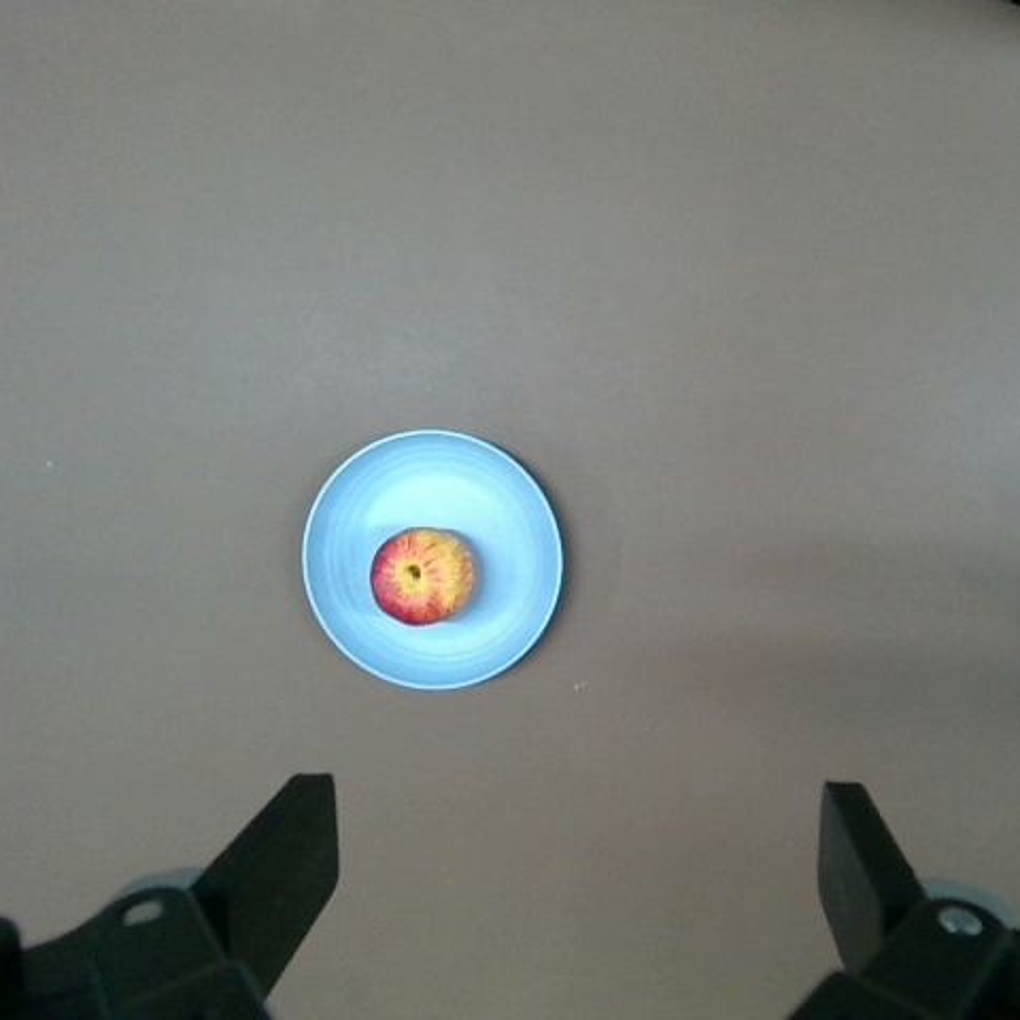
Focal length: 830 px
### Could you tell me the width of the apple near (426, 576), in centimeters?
7.6

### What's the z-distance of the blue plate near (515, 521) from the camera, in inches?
25.3

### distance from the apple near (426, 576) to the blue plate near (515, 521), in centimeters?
8.6

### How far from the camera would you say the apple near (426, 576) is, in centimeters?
59.2

